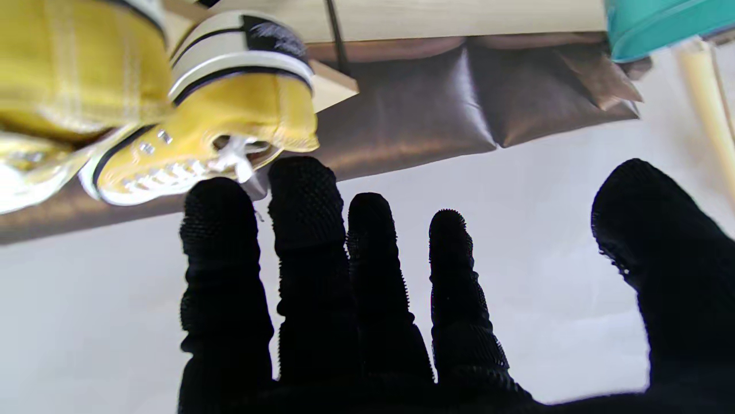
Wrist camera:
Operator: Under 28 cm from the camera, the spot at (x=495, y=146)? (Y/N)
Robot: N.
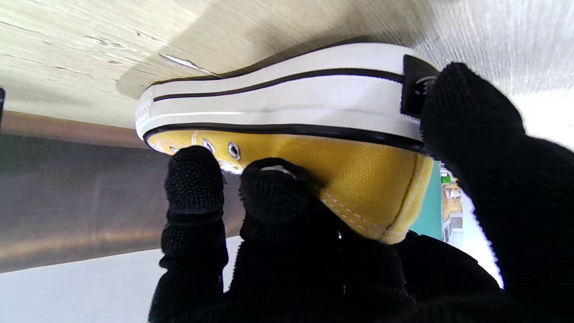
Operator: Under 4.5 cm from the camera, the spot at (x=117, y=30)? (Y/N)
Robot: N.
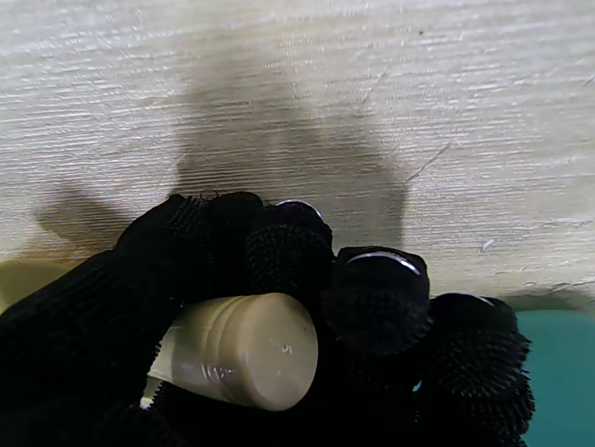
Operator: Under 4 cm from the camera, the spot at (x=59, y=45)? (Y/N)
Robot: N.
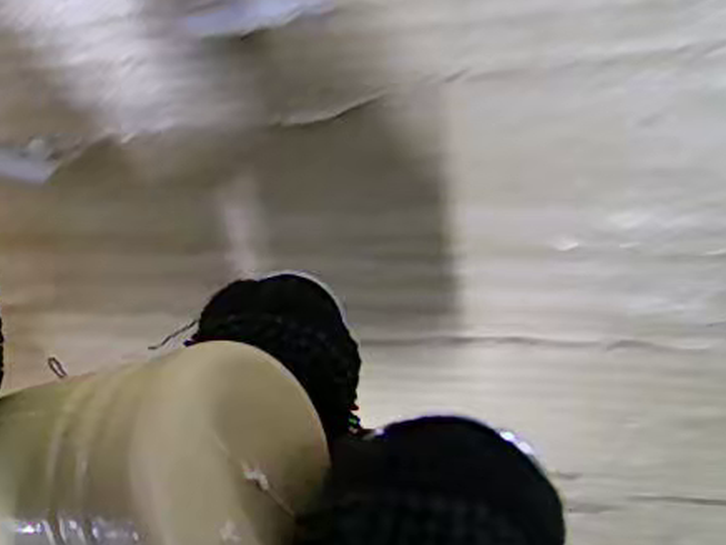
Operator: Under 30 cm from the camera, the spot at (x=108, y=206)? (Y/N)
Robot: Y.
